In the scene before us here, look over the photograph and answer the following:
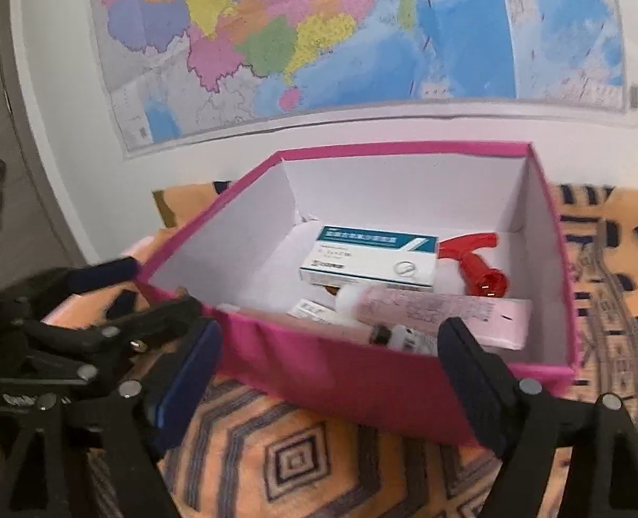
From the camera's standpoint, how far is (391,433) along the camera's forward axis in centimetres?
19.1

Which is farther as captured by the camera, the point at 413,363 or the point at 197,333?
the point at 413,363

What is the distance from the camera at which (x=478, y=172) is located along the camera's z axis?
284mm

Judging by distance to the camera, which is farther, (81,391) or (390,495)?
(390,495)

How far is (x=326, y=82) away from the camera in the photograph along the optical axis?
13.52 inches

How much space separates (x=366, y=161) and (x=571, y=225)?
24.0cm

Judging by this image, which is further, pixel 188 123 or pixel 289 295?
pixel 188 123

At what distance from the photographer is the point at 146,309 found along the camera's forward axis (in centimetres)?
12.6

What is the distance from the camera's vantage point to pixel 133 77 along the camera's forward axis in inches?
19.20

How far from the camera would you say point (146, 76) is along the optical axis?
1.545 feet

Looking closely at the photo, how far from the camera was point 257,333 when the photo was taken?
167 mm

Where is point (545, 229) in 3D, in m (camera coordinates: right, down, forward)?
(0.157, -0.018, 0.183)

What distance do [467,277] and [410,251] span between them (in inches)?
2.25

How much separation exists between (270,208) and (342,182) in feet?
0.297

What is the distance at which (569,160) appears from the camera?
0.257 meters

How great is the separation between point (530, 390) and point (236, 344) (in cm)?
16.7

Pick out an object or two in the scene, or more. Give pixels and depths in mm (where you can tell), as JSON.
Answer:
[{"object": "teal-and-white medicine carton", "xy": [372, 257], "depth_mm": 284}, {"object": "orange patterned cloth", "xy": [320, 485], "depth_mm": 170}, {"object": "black cap", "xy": [380, 335]}, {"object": "pink tube", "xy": [446, 315]}]

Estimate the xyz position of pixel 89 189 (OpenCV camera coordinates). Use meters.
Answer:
(-0.794, -0.222, 0.889)
